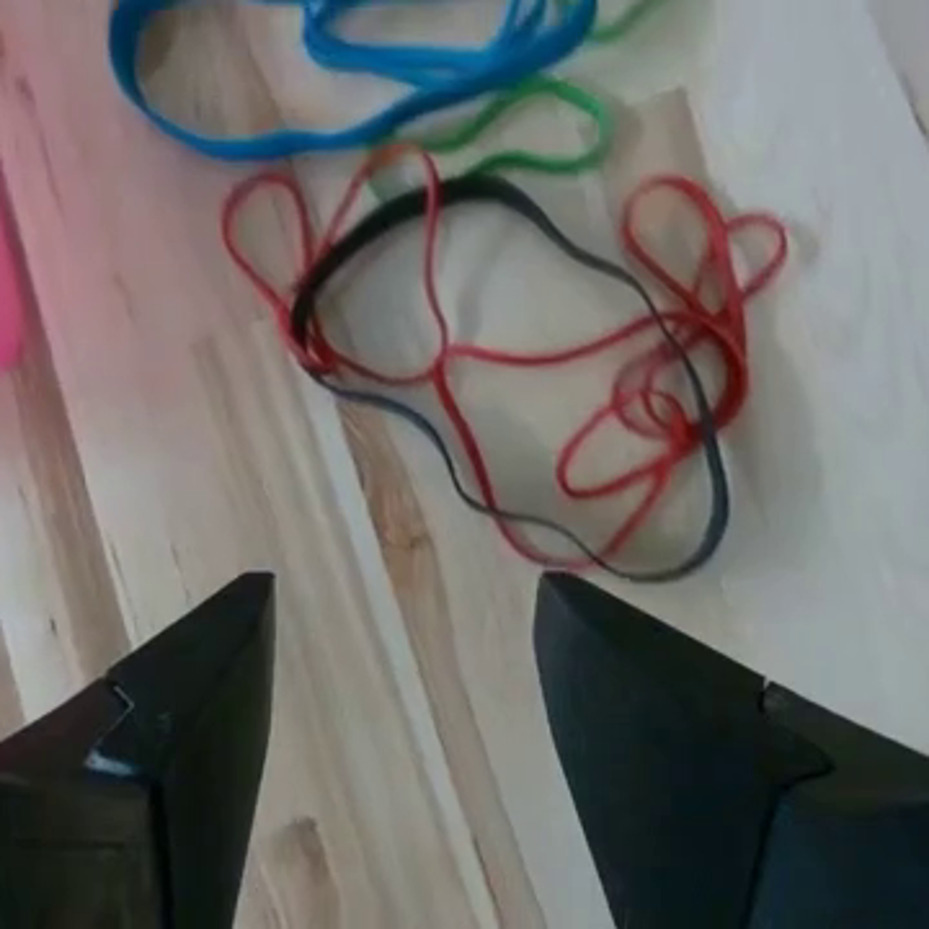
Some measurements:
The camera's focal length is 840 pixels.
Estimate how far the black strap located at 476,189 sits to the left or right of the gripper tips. 2.7 cm right
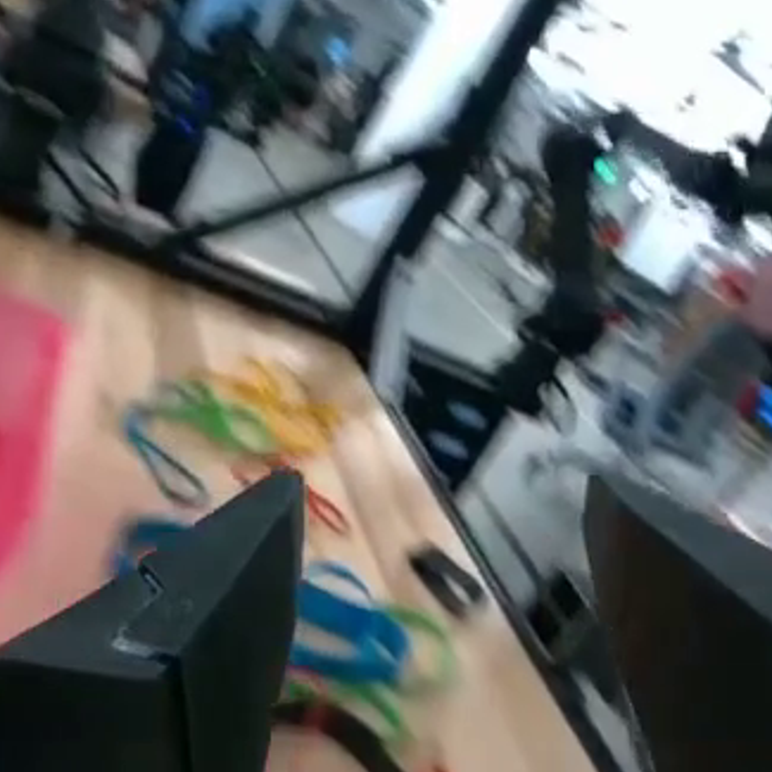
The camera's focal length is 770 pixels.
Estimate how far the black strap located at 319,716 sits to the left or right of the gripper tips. 4.2 cm left
